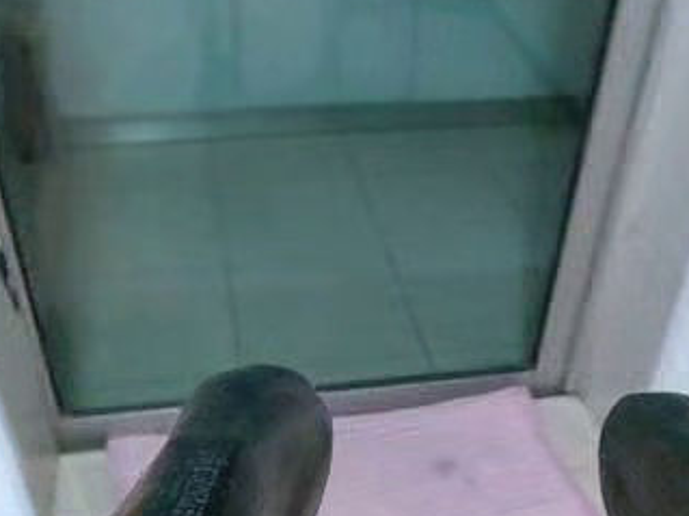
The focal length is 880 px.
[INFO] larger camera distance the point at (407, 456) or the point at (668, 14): point at (407, 456)
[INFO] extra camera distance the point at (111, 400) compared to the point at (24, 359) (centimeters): 14.8
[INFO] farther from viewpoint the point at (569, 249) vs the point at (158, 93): point at (569, 249)
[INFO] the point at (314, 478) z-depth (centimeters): 9.8
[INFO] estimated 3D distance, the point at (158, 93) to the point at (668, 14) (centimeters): 49.5
